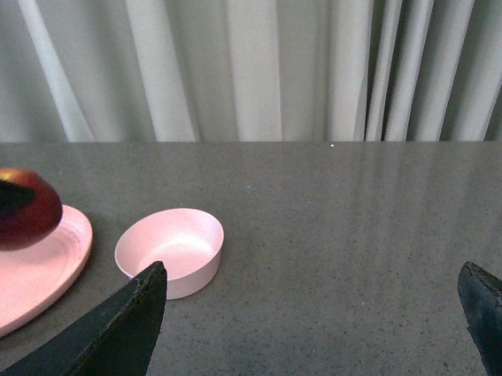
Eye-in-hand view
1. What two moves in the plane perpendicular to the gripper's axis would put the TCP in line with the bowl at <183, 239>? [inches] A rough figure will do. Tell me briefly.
You'd move 5 in left and 8 in down.
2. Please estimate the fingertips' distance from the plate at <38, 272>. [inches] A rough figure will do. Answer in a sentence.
Measured at the fingertips, my distance to the plate at <38, 272> is 17 in.
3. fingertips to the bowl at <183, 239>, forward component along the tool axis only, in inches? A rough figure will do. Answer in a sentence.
Moving straight along its axis, the tool tip reaches the level of the bowl after 11 in.
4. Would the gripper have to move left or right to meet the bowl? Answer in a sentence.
To center on the bowl, the arm must translate left.
